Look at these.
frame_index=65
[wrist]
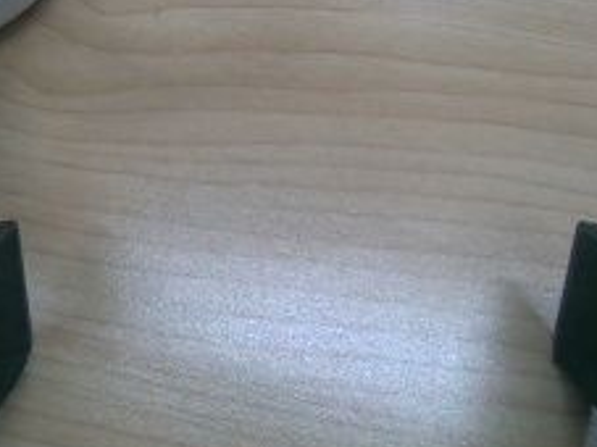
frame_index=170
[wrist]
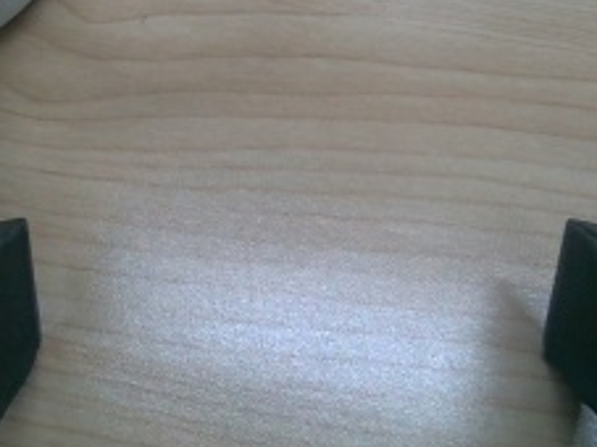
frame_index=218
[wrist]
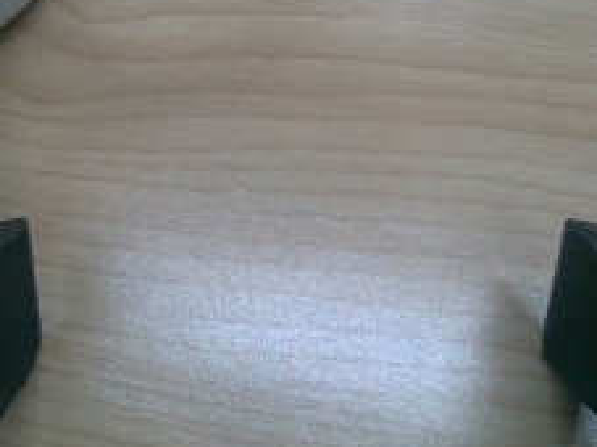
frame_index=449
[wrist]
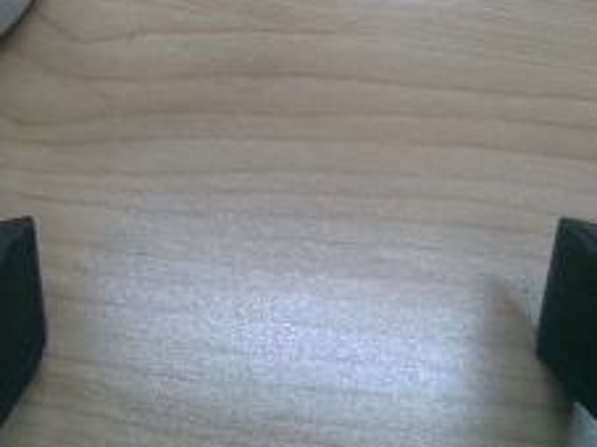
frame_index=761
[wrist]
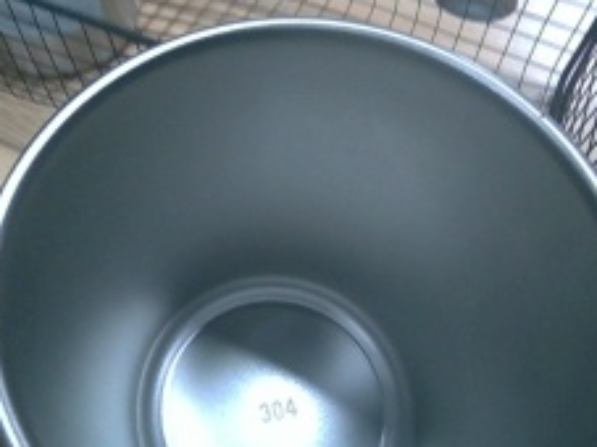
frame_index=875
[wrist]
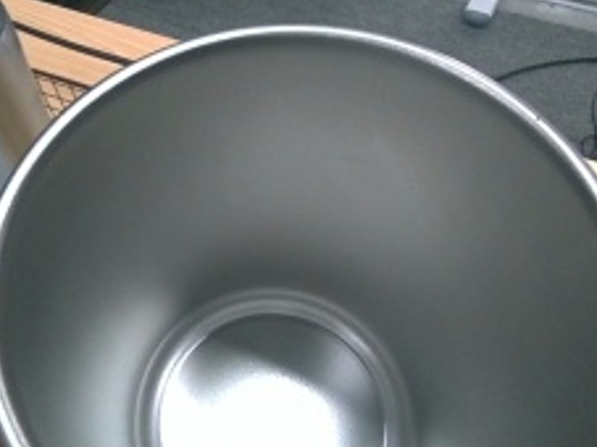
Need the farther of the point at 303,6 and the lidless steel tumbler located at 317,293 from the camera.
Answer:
the point at 303,6
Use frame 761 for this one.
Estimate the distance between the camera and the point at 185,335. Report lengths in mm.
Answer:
about 116 mm
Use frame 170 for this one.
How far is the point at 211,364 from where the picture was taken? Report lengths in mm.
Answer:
about 99 mm
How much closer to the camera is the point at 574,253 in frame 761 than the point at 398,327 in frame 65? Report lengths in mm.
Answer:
21 mm
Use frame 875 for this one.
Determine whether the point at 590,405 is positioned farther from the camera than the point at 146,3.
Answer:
no
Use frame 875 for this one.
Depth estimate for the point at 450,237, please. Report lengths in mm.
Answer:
about 99 mm
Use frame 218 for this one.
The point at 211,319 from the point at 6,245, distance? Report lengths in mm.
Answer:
about 39 mm
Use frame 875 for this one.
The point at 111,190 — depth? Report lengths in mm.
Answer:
about 89 mm
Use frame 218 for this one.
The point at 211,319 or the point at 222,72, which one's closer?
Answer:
the point at 211,319
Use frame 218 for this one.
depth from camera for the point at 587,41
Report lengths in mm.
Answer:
about 140 mm
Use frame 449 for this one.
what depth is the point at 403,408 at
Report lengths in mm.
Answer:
about 99 mm
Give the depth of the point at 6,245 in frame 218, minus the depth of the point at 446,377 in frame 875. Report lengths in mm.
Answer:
-26 mm
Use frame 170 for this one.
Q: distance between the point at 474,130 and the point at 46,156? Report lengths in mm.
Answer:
about 90 mm
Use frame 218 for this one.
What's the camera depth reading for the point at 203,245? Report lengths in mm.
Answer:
about 108 mm
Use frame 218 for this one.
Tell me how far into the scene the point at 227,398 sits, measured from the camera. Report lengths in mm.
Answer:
about 97 mm
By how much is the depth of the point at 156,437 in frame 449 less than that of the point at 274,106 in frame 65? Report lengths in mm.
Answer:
29 mm
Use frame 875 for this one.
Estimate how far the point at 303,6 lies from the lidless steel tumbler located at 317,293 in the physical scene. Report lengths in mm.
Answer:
about 1543 mm
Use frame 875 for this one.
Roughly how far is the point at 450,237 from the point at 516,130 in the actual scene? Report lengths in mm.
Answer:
about 21 mm
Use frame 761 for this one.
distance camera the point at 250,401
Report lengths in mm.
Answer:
about 111 mm
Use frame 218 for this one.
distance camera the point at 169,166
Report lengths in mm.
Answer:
about 115 mm
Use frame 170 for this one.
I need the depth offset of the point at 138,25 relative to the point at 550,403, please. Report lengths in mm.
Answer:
about 28 mm
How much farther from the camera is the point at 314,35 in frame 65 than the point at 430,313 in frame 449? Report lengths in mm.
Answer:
25 mm
